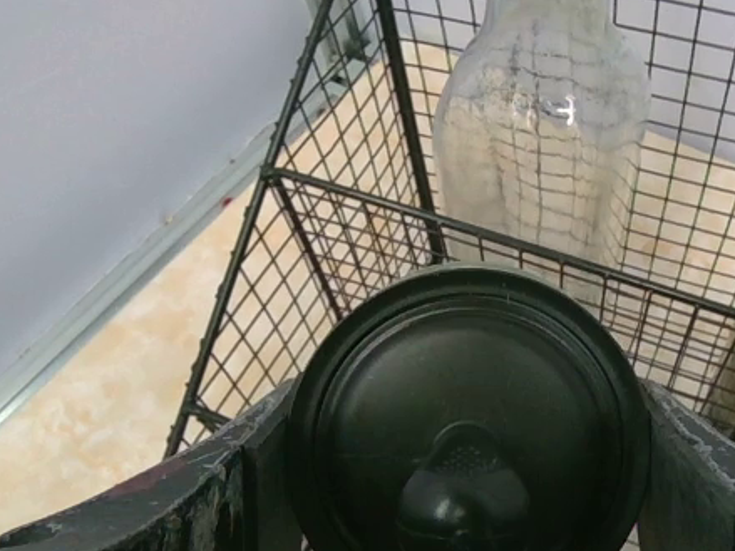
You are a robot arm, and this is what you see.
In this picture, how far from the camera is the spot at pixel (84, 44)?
47.1cm
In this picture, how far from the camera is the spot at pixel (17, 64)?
44.8cm
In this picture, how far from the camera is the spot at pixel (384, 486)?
11.6cm
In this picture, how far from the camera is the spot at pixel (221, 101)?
57.0cm
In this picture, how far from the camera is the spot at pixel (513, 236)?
21.6cm
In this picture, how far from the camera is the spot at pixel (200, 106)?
55.7cm
